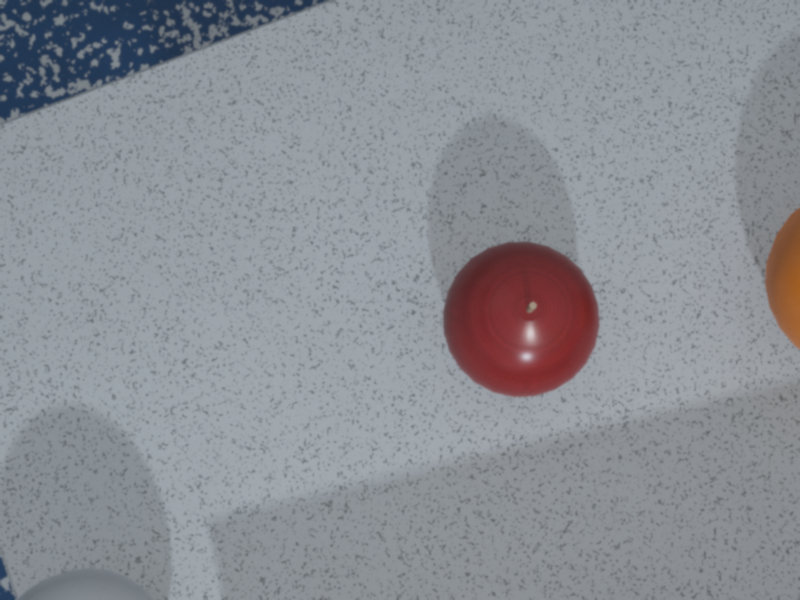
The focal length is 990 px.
Q1. From this vantage point, how far off is pixel column 427, row 137 (m)? Just the number.
A1. 0.433

Q2. Tell me the distance between the camera and pixel column 799, row 289. Give it in m. Just the number.
A2. 0.372

Q3. How far back from the lens is pixel column 551, row 350 (m)? Just the number.
A3. 0.366

Q4. Straight-line distance, pixel column 106, row 80 to pixel column 777, row 254 (m)? Just the number.
A4. 1.039

Q5. How far back from the lens is pixel column 777, row 254 (m)? Just the number.
A5. 0.385

Q6. Estimate depth: pixel column 62, row 513. Give it in m. Just the number.
A6. 0.410

